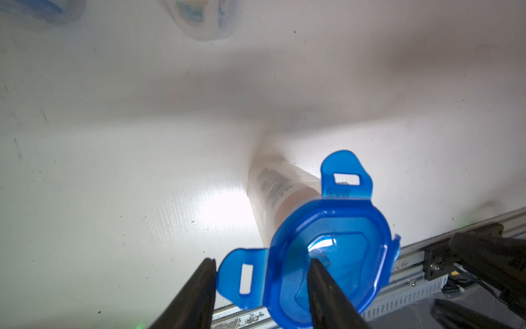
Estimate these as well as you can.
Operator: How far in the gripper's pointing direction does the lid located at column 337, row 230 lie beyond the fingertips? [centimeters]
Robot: 1.0 centimeters ahead.
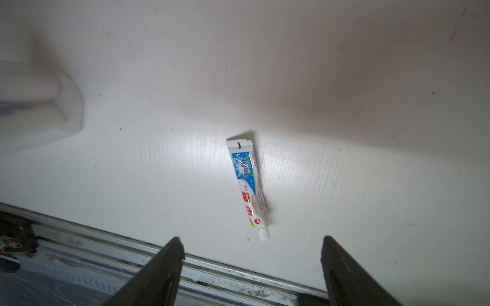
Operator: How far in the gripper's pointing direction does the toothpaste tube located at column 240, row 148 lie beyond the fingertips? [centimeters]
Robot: 9.0 centimeters ahead.
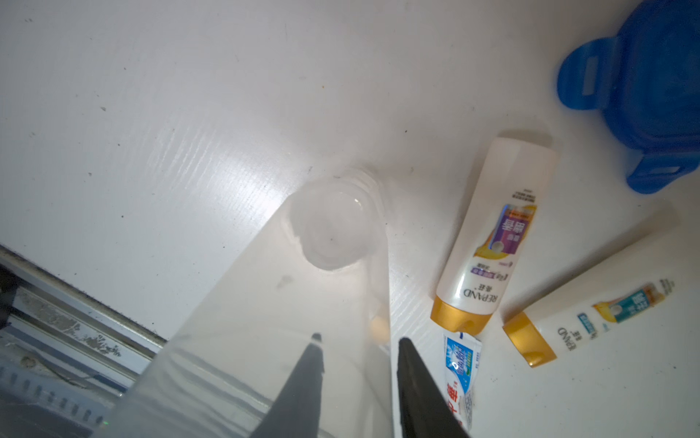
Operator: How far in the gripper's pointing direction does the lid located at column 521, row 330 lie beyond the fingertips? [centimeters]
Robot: 5.7 centimeters ahead.
